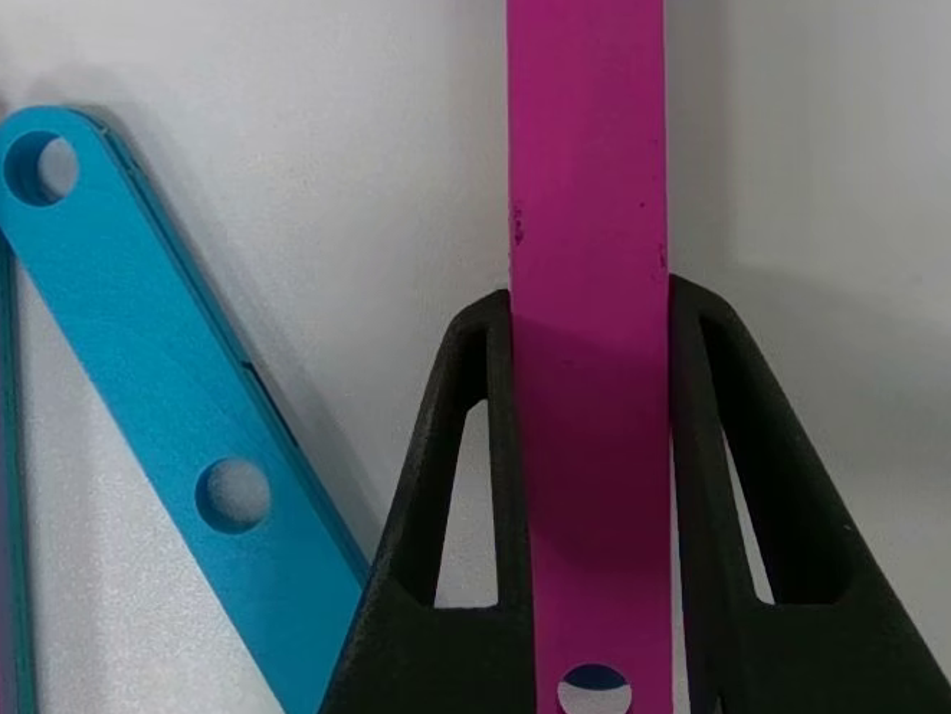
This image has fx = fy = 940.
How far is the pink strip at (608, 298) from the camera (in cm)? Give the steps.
True size ≈ 1.9 cm
Opposite edges: (511, 300), (668, 297)
Size in pixels = √((668 − 511)² + (300 − 297)²) = 157 px
Distance = focal length × true size ÷ size in pixels = 940 × 1.9 ÷ 157 = 11.4 cm
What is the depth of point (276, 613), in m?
0.123
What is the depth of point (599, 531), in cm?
11.9
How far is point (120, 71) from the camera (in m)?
0.130
